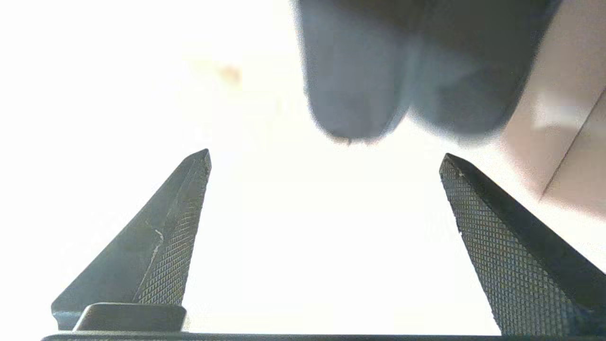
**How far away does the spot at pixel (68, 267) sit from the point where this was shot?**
40.4 cm

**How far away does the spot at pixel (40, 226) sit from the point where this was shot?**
40.1 cm

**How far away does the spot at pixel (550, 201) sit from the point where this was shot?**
23.8 cm

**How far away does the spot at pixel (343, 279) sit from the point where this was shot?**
35.7 cm

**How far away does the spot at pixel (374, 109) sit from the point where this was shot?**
24.7 cm

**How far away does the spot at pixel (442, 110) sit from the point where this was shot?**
24.0 cm

